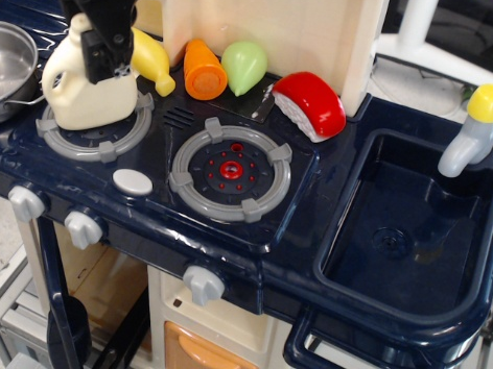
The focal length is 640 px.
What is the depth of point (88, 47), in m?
0.362
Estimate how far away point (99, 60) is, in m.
0.374
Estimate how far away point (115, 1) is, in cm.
36.0
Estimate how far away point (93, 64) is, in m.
0.374
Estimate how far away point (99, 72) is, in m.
0.400
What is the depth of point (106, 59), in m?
0.376
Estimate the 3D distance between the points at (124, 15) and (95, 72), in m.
0.047
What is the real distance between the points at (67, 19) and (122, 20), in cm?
7.9
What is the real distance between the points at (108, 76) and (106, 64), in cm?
1.4
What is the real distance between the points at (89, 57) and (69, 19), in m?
0.061
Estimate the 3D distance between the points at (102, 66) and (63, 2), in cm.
4.9
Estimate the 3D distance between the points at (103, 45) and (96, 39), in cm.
0.5
